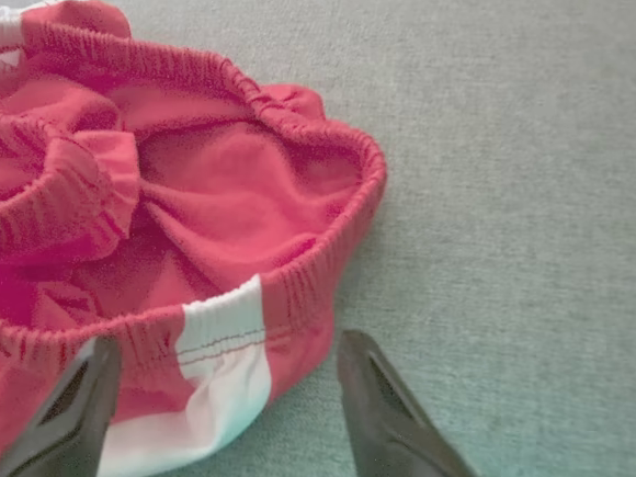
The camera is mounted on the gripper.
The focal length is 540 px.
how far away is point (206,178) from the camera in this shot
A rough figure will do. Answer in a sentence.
In this image, the depth of point (206,178) is roughly 0.18 meters.

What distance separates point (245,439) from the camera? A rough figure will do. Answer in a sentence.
Seen from the camera, point (245,439) lies at a depth of 0.13 meters.

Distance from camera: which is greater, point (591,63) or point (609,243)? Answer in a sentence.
Comparing point (609,243) and point (591,63), the more distant object is point (591,63).

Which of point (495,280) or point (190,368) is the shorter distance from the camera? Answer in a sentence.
For point (495,280) versus point (190,368), closer to the camera is point (190,368).

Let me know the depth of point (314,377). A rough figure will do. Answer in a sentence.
By my estimate, point (314,377) is 0.14 meters from the camera.

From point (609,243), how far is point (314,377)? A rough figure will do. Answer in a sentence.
The distance of point (609,243) from point (314,377) is about 0.09 meters.

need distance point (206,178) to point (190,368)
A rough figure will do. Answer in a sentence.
The distance of point (206,178) from point (190,368) is about 0.08 meters.

